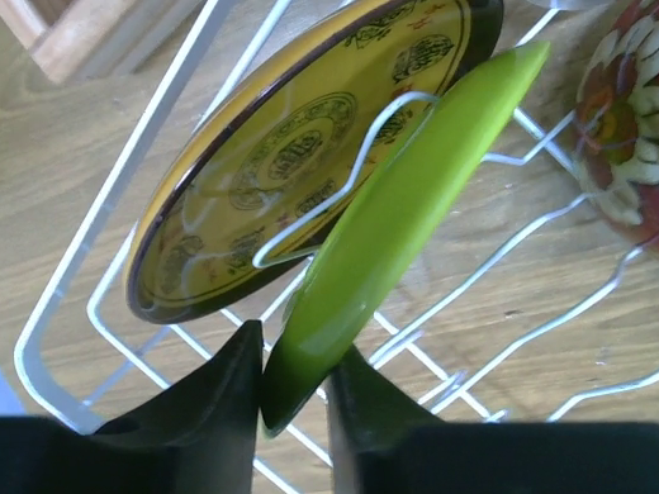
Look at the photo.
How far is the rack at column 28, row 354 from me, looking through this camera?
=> Approximately 0.190 metres
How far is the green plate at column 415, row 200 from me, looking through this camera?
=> Approximately 0.097 metres
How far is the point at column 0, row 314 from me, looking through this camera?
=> Approximately 0.358 metres
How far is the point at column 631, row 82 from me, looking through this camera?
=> Approximately 0.155 metres
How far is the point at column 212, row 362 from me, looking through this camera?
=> Approximately 0.105 metres
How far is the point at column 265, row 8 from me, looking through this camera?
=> Approximately 0.230 metres
